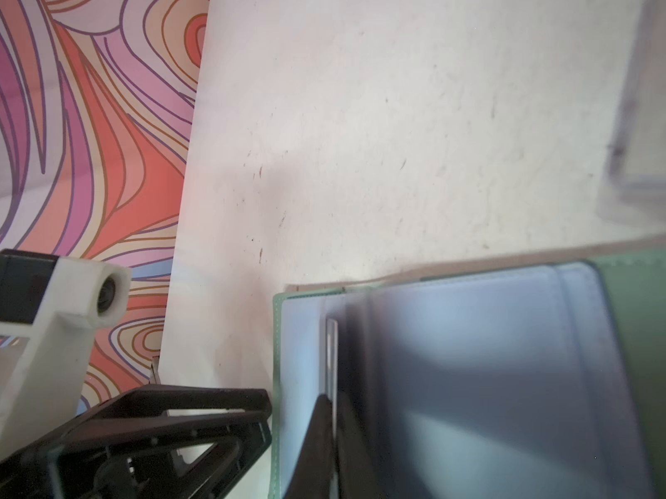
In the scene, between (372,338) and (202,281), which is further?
(202,281)

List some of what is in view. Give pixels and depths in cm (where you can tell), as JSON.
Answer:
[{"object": "holder", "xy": [660, 346], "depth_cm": 5.9}, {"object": "thin pale strip", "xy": [331, 354]}]

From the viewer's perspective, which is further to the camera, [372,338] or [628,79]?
[372,338]

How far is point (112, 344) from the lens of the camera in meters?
0.469

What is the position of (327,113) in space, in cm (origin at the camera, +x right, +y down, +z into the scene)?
(-0.3, -7.2, 15.8)

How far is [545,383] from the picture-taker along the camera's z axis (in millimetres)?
72

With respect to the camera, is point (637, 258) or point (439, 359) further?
point (439, 359)

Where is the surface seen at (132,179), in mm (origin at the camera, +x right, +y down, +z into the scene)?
(-334, -110, 462)

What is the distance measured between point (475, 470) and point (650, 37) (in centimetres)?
11.0

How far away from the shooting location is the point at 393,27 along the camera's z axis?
0.125m

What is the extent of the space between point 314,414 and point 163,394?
11.2cm

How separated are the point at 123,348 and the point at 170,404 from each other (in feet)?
1.443

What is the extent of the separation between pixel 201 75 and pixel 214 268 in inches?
12.95

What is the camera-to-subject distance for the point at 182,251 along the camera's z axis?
41.3 centimetres

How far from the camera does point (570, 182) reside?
71 mm

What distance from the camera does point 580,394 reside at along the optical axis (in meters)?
0.068

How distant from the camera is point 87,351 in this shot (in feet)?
0.468

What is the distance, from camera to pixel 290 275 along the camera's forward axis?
17.0cm
